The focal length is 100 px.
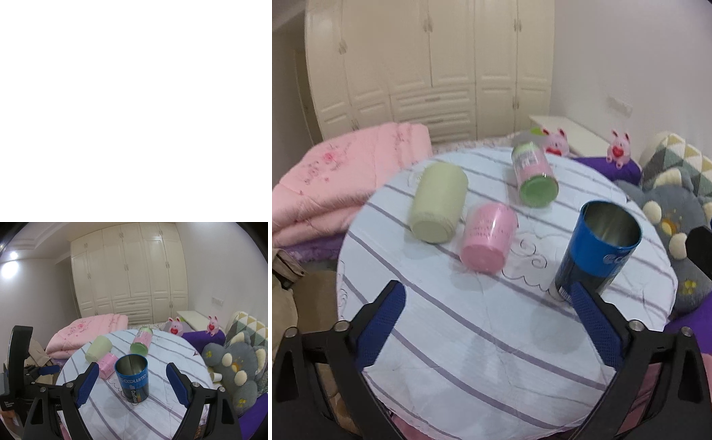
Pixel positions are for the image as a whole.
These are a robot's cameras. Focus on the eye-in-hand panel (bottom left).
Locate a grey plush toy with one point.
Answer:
[234,365]

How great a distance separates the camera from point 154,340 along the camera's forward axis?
46.5 centimetres

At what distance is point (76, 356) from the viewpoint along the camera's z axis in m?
0.43

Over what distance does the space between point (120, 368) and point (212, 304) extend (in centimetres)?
150.4

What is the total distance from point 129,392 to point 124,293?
78.45 inches

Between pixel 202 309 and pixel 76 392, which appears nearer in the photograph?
pixel 76 392

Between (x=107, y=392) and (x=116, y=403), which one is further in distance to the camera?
(x=107, y=392)

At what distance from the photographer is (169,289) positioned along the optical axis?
1813mm

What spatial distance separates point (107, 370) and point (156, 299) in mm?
1939

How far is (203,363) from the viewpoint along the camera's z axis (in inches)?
11.59

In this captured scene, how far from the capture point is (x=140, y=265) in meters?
1.63

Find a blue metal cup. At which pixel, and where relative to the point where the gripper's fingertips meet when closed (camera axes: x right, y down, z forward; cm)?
(133,379), offset (0.1, 4.1, 4.7)

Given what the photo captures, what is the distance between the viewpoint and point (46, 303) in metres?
1.95

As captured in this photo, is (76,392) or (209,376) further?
(209,376)

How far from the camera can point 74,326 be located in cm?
125.1

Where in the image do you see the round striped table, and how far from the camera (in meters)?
(167, 356), 0.357 meters

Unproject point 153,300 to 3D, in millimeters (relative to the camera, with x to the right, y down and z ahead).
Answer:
(426, -738, 1951)

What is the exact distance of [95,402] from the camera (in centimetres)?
22.3

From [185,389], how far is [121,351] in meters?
0.36

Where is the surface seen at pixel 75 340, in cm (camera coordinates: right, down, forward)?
(-55.8, 3.4, 92.0)
